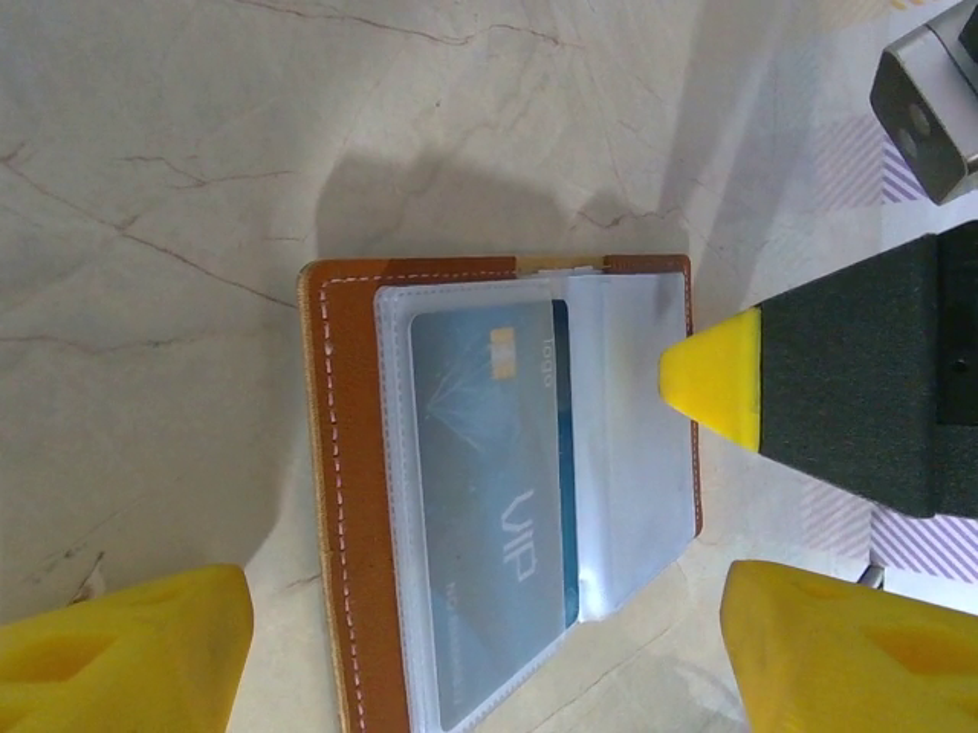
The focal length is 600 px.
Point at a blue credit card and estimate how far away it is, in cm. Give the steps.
Position in the image: (491, 365)
Edges: (487, 307), (514, 674)
Span in pixels = sqrt((514 - 487)^2 + (674 - 307)^2) = 368 px
Real span: about 8.4 cm
Depth = focal length * real span / span in pixels = 600 * 8.4 / 368 = 13.7 cm
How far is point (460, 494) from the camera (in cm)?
12.3
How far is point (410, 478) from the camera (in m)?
0.112
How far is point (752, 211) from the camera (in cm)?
27.3
